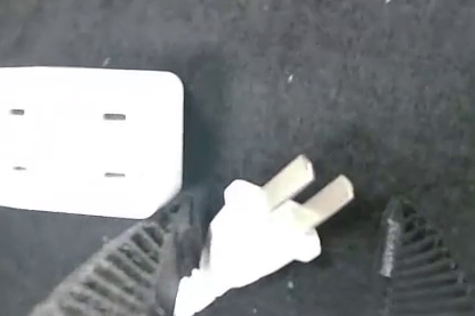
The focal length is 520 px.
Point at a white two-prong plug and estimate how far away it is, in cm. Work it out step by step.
Pixel: (266, 227)
Edges: (231, 183), (273, 272)
Apparent size = sqrt((273 - 231)**2 + (272 - 183)**2) = 98 px
True size ~ 2.2 cm
Depth = focal length * true size / apparent size = 520 * 2.2 / 98 = 11.7 cm
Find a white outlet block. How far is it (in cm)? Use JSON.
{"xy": [59, 142], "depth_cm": 10.4}
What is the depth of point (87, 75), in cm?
10.2
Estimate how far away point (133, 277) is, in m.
0.097
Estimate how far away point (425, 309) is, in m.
0.089
